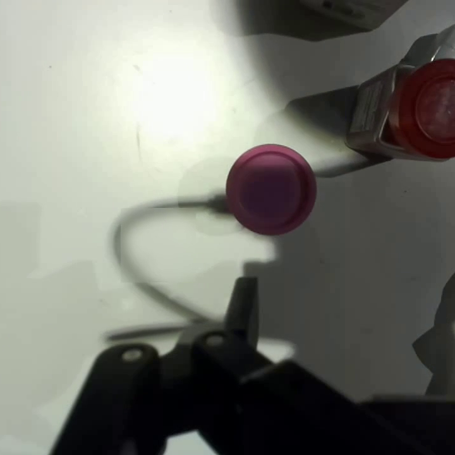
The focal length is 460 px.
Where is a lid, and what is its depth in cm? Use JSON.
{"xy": [270, 179], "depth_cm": 25.2}
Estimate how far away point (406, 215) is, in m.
0.326
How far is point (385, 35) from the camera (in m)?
0.302
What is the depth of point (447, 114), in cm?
20.7
